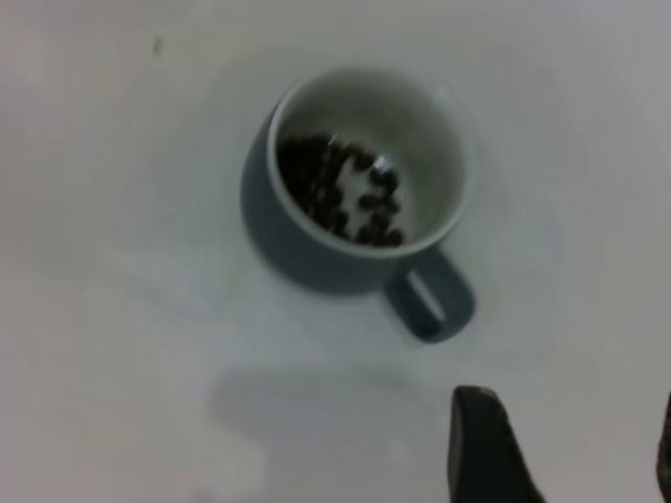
From where the picture was taken, pixel 456,318 is about 31.1 cm away.
The z-distance from the camera to pixel 608,459 is 33.5 cm.
The estimated distance from pixel 305,390 to pixel 58,107 is 18.3 cm.
